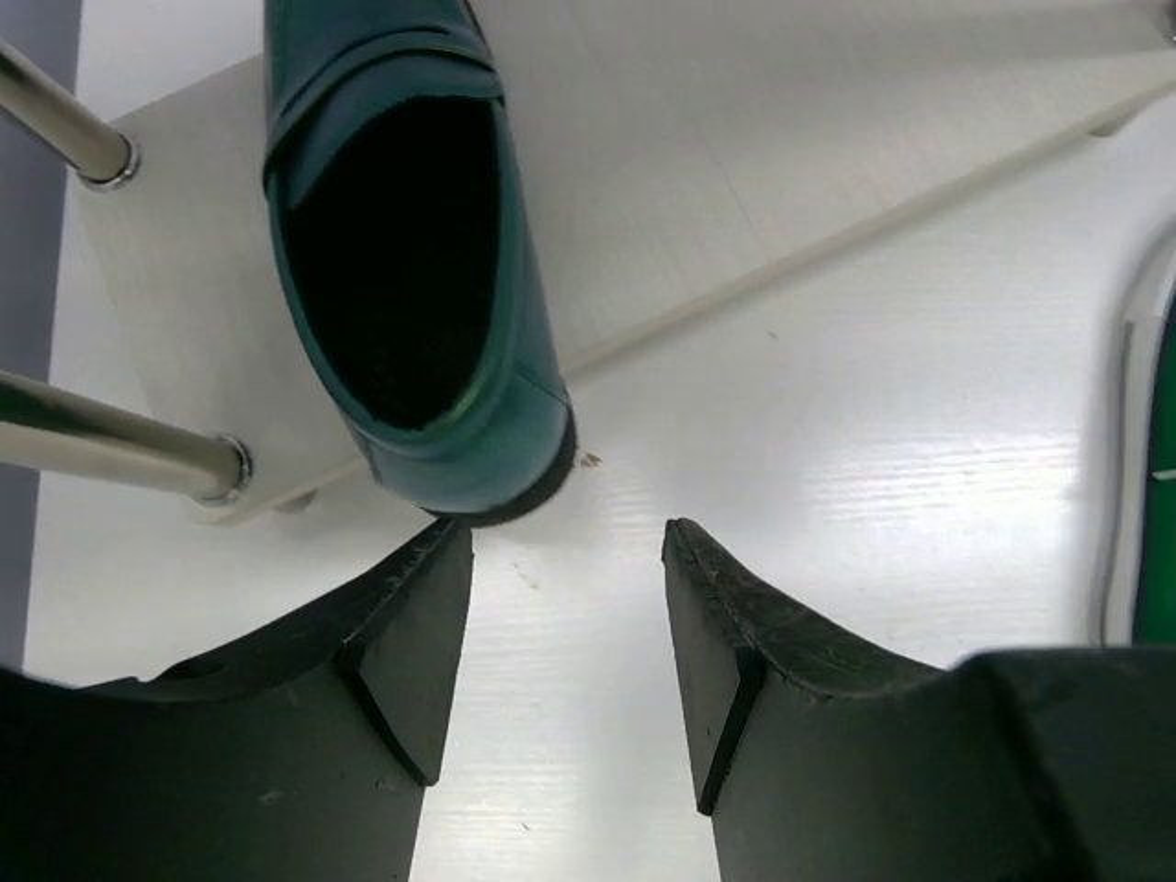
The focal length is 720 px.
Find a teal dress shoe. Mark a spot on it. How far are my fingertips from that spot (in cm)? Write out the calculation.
Where the fingertips would meet: at (564, 529), depth ≈ 14.9 cm
Teal dress shoe: at (394, 188), depth ≈ 23.1 cm
Forward = object depth - fingertip depth = 23.1 - 14.9 = 8.2 cm
Right of the fingertips ≈ -5.8 cm
Down from the fingertips ≈ -10.1 cm
Straight-line distance = √(forward² + right² + down²) = √(8.2² + (-5.8)² + (-10.1)²) = 14.2 cm
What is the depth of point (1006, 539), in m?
0.340
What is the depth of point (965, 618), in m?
0.335
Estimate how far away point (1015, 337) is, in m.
0.354
